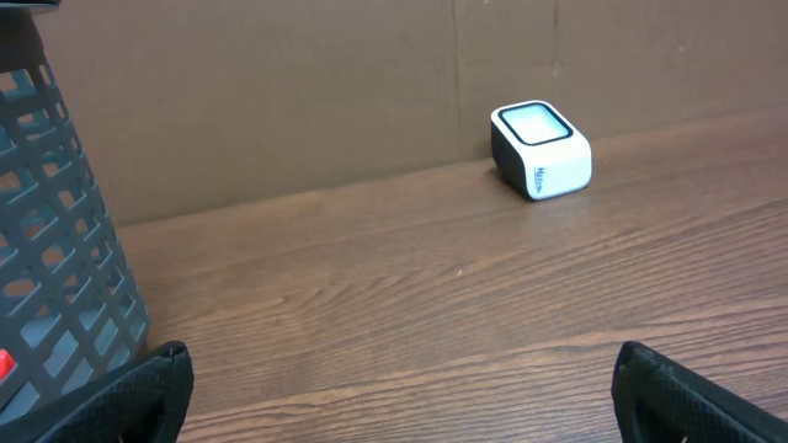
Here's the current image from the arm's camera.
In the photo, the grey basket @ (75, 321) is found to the left of the gripper.
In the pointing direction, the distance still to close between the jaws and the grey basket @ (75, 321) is 12 centimetres.
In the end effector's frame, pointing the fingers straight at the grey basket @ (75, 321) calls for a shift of 20 centimetres to the left and 9 centimetres down.
